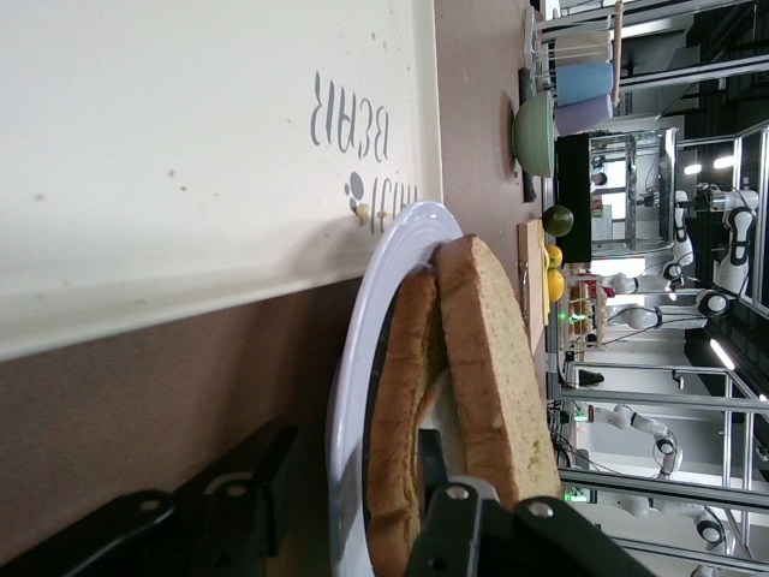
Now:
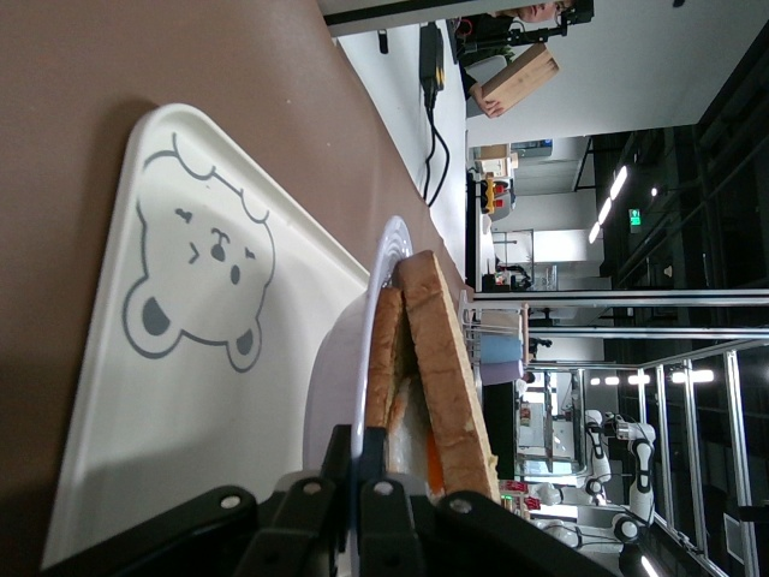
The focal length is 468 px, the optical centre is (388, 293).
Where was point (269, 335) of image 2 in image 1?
out of view
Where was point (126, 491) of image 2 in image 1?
out of view
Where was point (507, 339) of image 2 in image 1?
[592, 65]
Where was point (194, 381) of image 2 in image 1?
out of view
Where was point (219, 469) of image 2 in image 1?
out of view
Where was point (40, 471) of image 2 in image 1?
out of view
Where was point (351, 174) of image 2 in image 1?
out of view
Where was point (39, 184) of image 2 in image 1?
out of view
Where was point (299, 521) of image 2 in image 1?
on the gripper
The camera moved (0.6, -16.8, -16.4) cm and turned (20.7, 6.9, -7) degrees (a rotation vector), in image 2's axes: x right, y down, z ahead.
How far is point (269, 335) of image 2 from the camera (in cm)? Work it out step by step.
Match in image 1: out of view, so can't triangulate
Estimated depth ≈ 29.1 cm
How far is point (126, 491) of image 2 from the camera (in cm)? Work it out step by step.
Match in image 1: out of view, so can't triangulate
Estimated depth ≈ 18.1 cm
